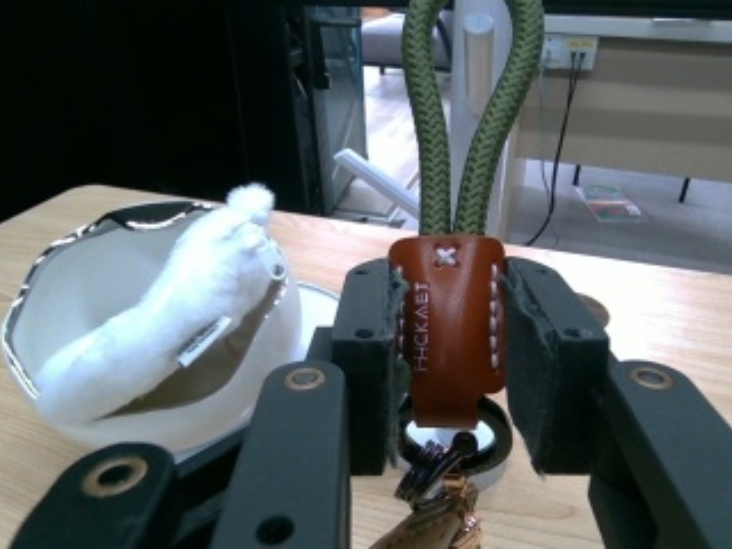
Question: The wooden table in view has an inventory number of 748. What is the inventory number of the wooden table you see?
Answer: 748

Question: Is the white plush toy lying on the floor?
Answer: No, it's in a bowl.

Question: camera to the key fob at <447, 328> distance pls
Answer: The key fob at <447, 328> sits 8.5cm from the camera.

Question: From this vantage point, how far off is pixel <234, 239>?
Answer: Pixel <234, 239> lies at roughly 22.2cm from the camera.

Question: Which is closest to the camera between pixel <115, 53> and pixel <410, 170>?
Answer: Between pixel <115, 53> and pixel <410, 170>, the one that comes first in depth is pixel <115, 53>.

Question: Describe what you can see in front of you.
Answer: My gripper is holding a green braided cord keychain with a brown leather piece above a wooden table, where a white plush toy rests in a pale bowl, with an office-like room behind.

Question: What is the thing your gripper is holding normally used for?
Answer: Carrying keys

